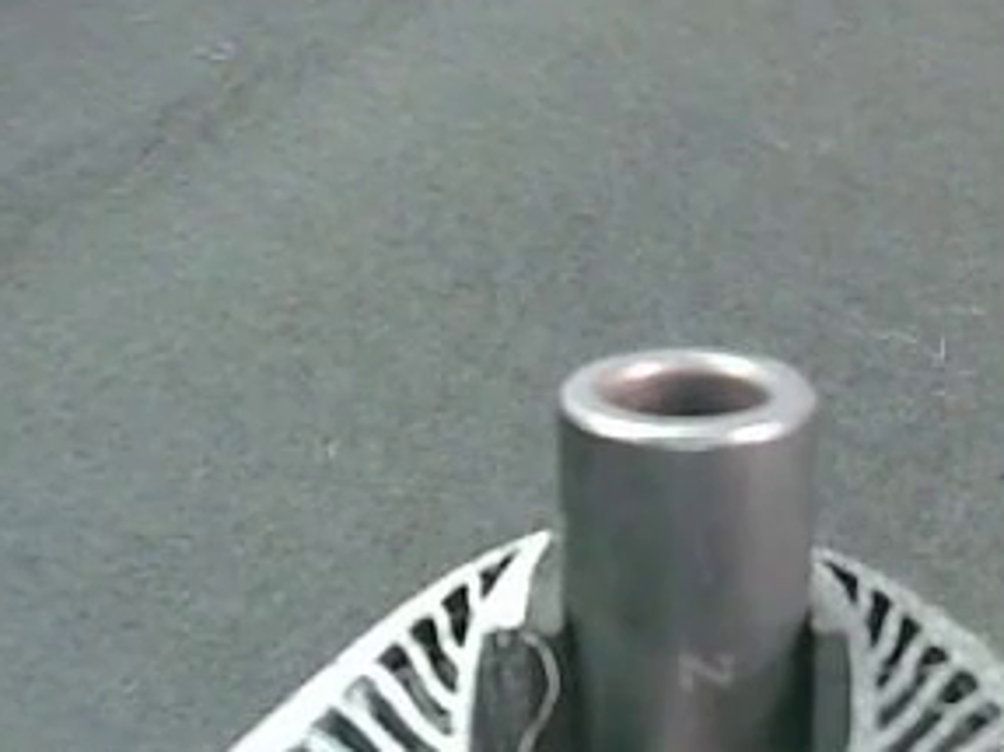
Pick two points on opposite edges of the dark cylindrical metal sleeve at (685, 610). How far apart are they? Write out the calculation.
Real size ≈ 1.8 cm
Edge pixels: (564, 610), (806, 610)
Size in pixels = 806 − 564 = 242 px
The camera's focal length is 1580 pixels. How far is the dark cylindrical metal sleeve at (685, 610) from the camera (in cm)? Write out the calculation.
Distance from the camera = focal length × real size ÷ size in pixels = 1580 × 1.8 ÷ 242 = 11.8 cm
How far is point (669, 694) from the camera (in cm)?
11.7
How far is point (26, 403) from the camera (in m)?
0.297
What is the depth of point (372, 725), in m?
0.102
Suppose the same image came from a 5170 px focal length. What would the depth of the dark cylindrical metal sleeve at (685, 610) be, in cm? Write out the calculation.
Distance from the camera = focal length × real size ÷ size in pixels = 5170 × 1.8 ÷ 242 = 38.5 cm
